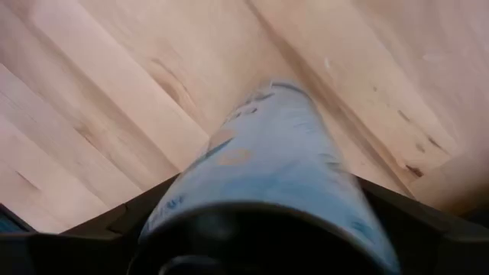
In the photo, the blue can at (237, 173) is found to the left of the gripper.
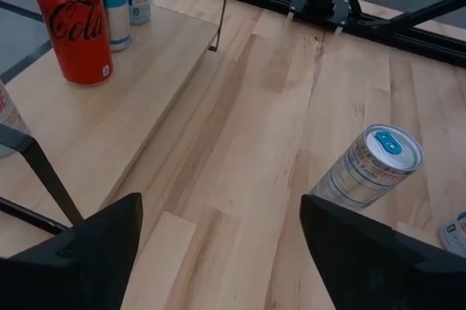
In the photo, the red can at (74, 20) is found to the left of the gripper.
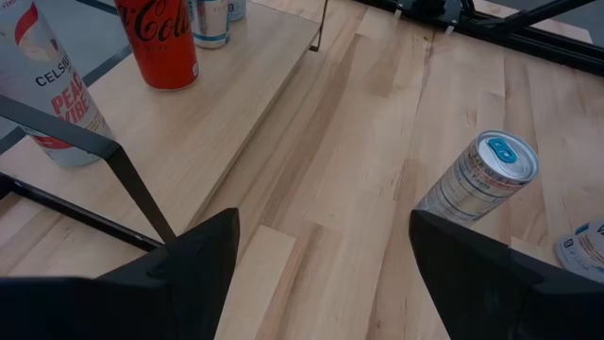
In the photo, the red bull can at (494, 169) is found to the right of the gripper.
